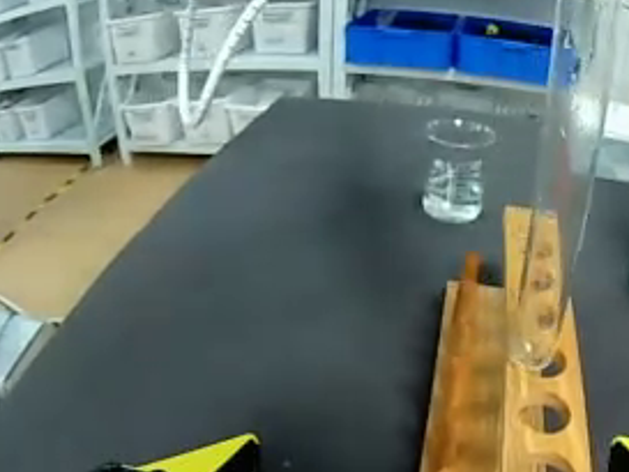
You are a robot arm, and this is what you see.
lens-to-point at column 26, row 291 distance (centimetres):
168.2
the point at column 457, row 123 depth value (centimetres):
44.2
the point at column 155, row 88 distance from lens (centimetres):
250.2
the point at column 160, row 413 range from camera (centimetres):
28.8
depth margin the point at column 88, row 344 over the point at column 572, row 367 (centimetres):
16.1
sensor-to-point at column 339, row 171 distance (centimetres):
54.6
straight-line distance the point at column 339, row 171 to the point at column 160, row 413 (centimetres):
34.2
